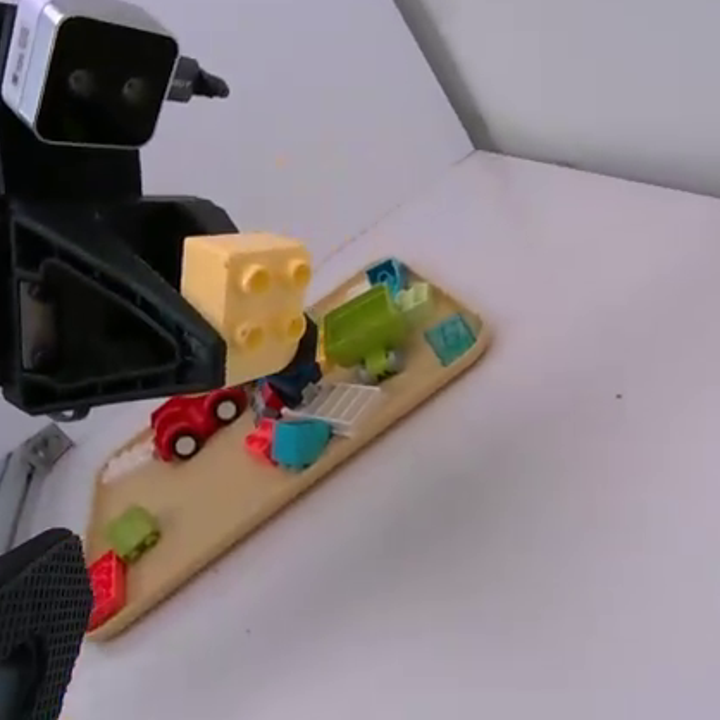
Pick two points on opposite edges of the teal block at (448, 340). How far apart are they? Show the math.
True size ≈ 3.4 cm
Endpoints: (432, 351), (469, 328)
Size in pixels = √((469 − 432)² + (351 − 328)²) = 44 px
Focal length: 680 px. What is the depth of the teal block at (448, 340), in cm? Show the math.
Distance = focal length × true size / size in pixels = 680 × 3.4 / 44 = 52.5 cm
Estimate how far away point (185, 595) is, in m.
0.473
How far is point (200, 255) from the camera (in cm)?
18.7
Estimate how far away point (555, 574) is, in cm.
33.2
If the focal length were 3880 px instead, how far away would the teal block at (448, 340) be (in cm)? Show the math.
Distance = focal length × true size / size in pixels = 3880 × 3.4 / 44 = 299.8 cm
